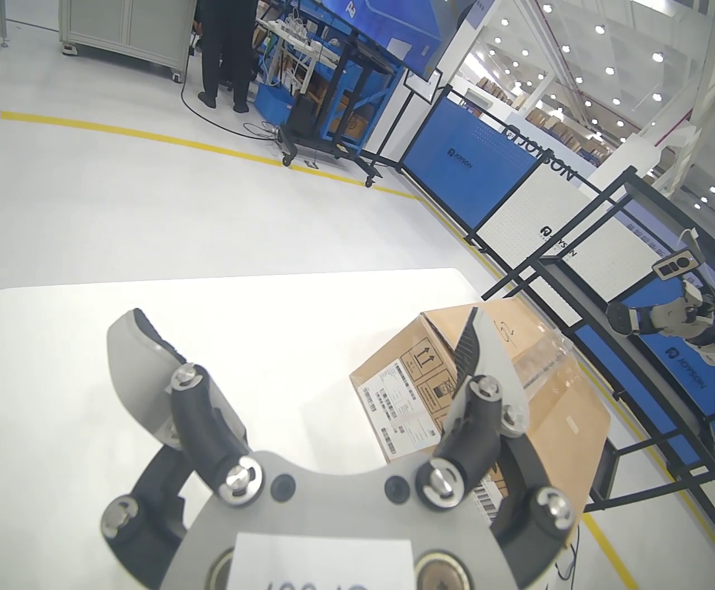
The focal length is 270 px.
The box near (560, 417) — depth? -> Close to 29.1 centimetres.
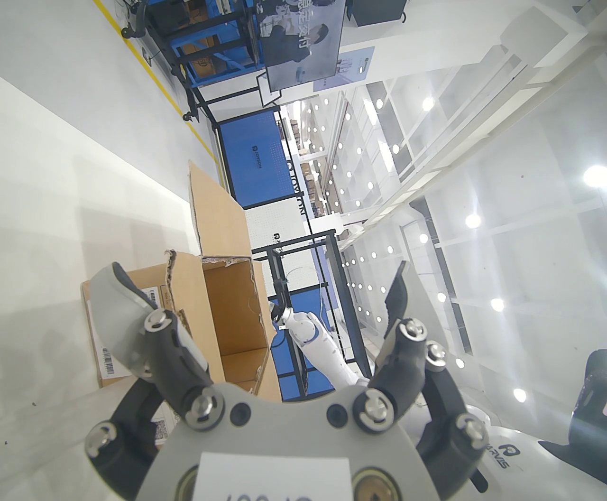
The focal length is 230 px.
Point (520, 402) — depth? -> Close to 391.9 centimetres.
